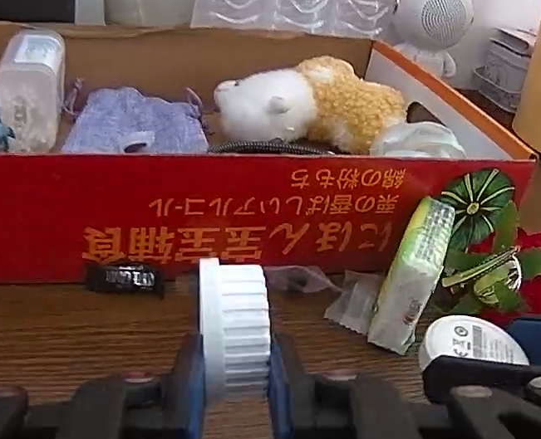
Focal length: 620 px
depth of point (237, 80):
480 millimeters
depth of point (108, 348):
254 millimeters
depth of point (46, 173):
249 millimeters
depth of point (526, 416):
87 millimeters
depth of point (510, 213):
301 millimeters
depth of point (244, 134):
415 millimeters
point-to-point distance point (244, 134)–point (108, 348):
203 millimeters
